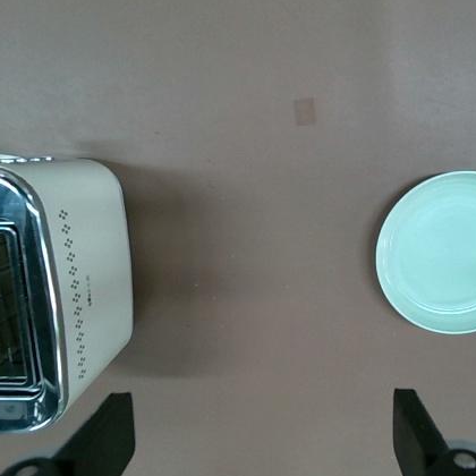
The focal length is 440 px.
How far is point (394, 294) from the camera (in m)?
0.532
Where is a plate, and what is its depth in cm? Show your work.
Position in the image: (460, 249)
Edges: (460, 171), (460, 333)
Size in pixels = 333 − 171 = 162 px
True size ≈ 19.8 cm
Distance from the camera = focal length × true size ÷ size in pixels = 440 × 19.8 ÷ 162 = 53.8 cm
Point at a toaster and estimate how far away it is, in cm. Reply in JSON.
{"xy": [30, 230], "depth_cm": 36.1}
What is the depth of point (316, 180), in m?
0.525
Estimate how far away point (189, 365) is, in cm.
58.1
